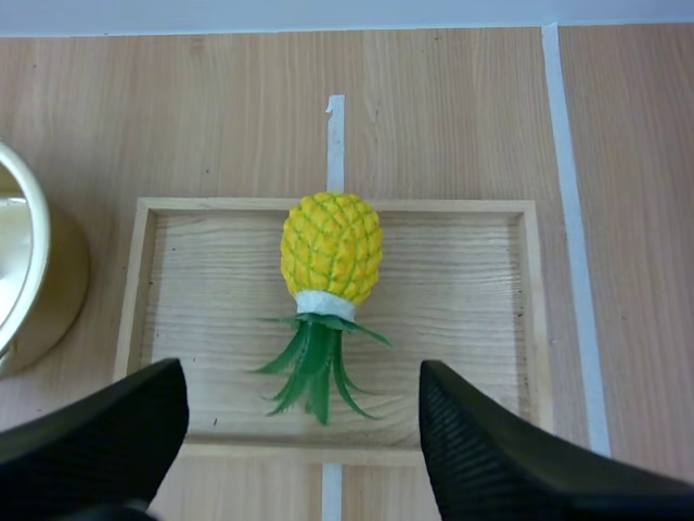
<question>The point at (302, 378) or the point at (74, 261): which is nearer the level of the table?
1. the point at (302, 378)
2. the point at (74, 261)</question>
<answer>2</answer>
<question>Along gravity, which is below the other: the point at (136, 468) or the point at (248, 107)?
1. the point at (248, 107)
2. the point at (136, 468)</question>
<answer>1</answer>
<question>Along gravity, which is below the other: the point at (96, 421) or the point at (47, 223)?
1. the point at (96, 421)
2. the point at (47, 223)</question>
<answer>2</answer>
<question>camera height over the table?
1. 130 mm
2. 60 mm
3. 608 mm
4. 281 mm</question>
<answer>4</answer>
